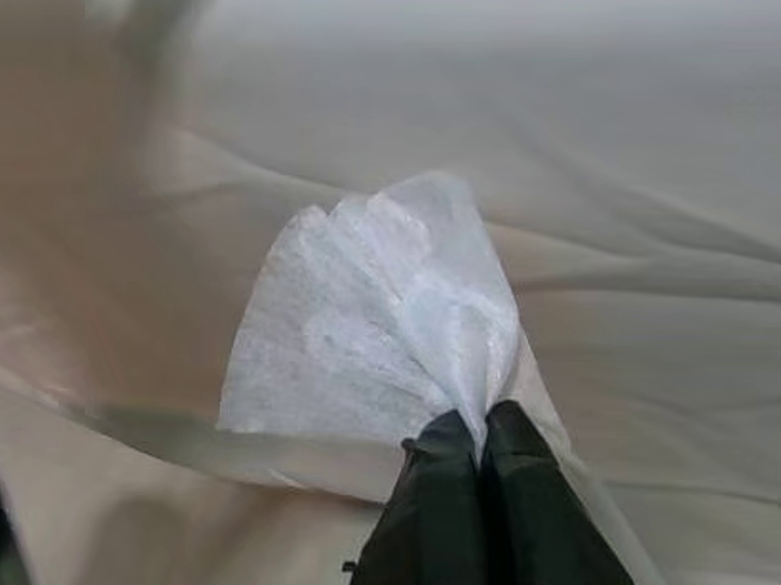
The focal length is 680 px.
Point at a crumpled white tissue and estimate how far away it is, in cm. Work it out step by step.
Position in the image: (370, 327)
Opposite edges: (329, 211), (396, 445)
Apparent span = √((396 - 329)² + (445 - 211)²) = 243 px
Physical span ≈ 4.4 cm
Depth = focal length × physical span / apparent span = 680 × 4.4 / 243 = 12.3 cm
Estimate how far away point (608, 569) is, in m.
0.072
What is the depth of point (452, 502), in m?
0.077
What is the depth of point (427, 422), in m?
0.108
